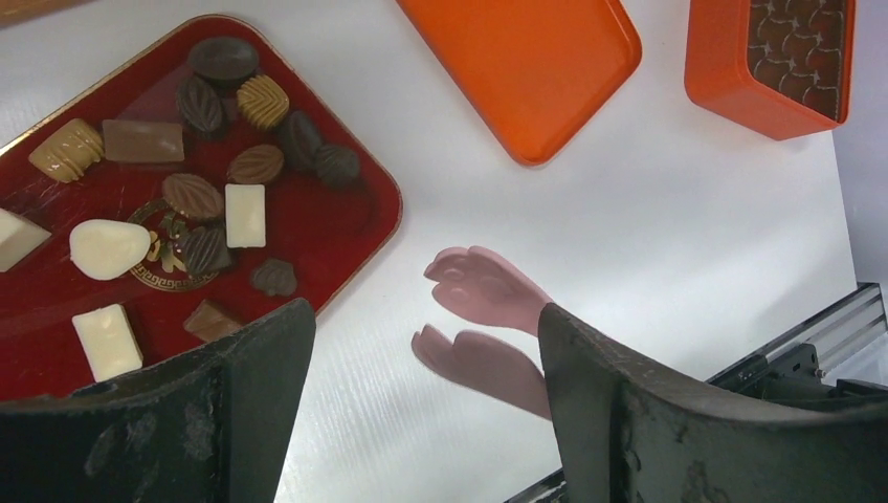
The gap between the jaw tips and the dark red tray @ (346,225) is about 0.164 m.
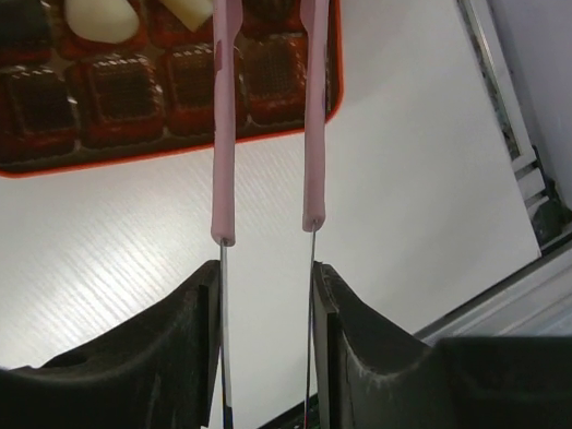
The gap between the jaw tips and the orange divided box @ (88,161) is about 0.129 m.
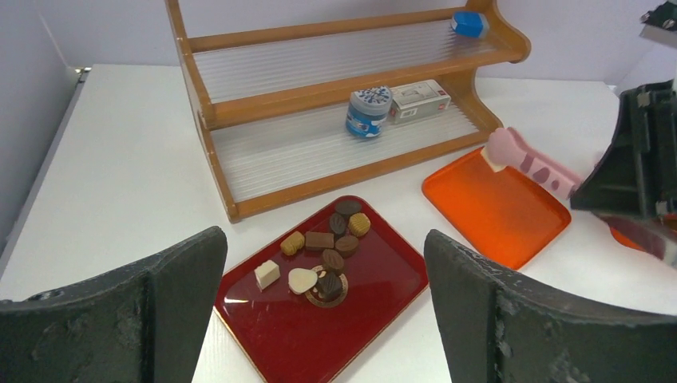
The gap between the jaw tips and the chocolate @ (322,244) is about 0.299 m.
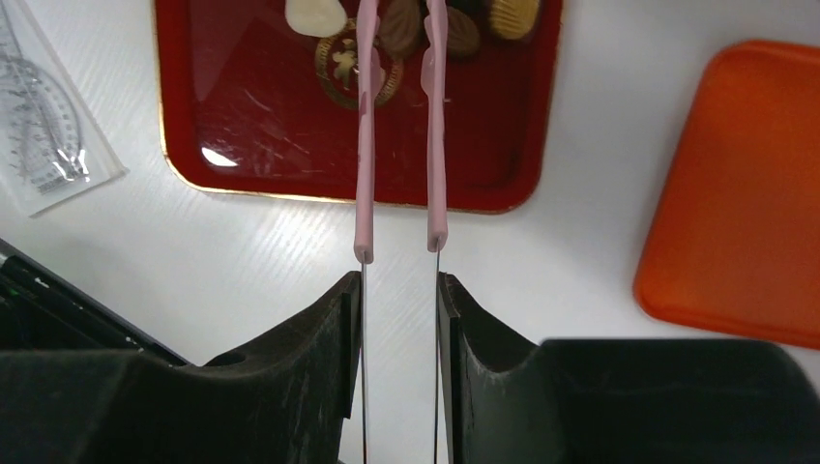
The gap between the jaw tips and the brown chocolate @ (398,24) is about 0.169 m.
